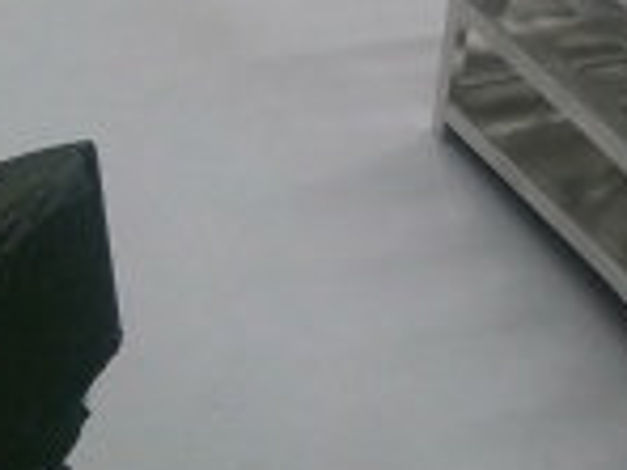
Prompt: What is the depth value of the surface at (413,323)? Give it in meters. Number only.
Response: 0.193

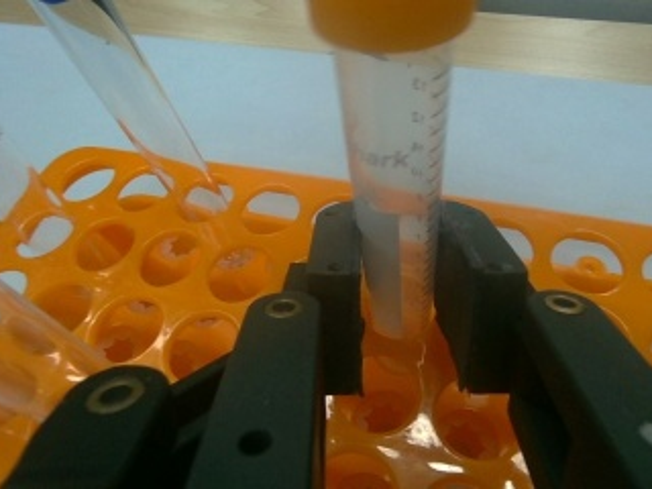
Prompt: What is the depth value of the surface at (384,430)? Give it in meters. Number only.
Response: 0.098

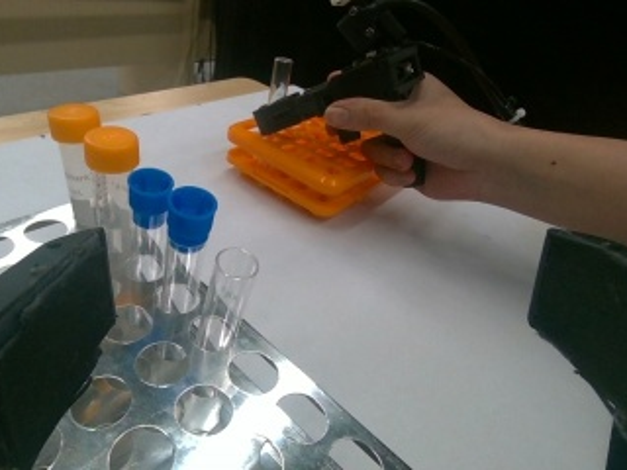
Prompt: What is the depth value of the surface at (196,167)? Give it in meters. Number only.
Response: 0.410

